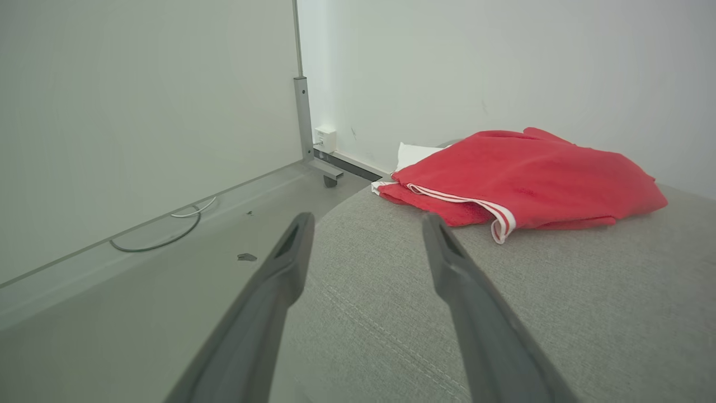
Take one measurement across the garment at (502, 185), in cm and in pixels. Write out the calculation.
Physical size ≈ 27.3 cm
Edge pixels: (394, 202), (638, 165)
Size in the image = sqrt((638 - 394)^2 + (202 - 165)^2) = 247 px
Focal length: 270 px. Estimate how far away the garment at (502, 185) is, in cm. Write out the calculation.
Distance = focal length * physical size / size in the image = 270 * 27.3 / 247 = 29.8 cm
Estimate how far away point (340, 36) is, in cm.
90.3
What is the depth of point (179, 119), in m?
0.69
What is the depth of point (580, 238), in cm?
27.5
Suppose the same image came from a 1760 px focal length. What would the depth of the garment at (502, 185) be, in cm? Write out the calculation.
Distance = focal length * physical size / size in the image = 1760 * 27.3 / 247 = 194.5 cm
